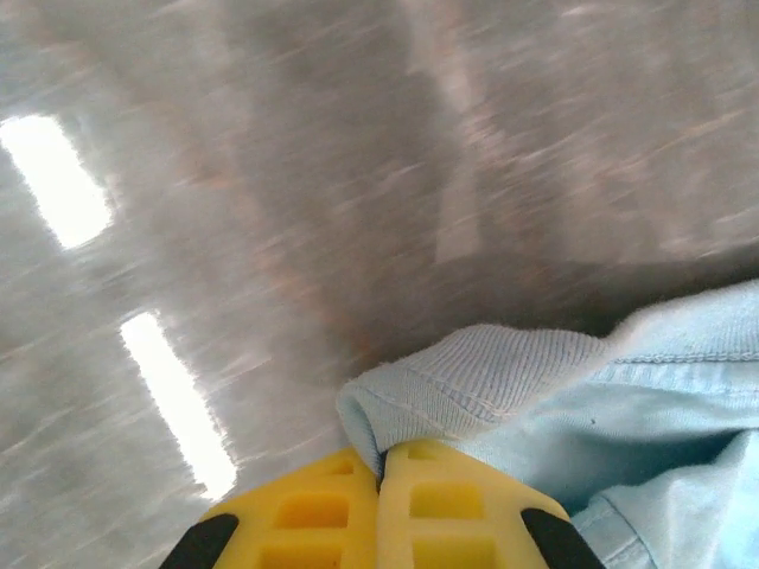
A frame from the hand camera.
Estimate the straight-line distance from the gripper tips to the t-shirt at <498, 379>.
Answer: approx 2.9 cm
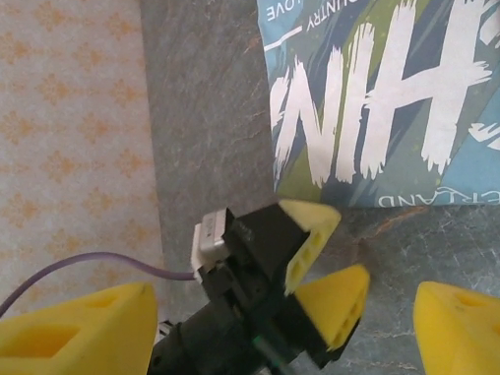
Estimate the straight-line distance from the gripper tips to the t-shirt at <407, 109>.
Answer: approx 17.5 cm
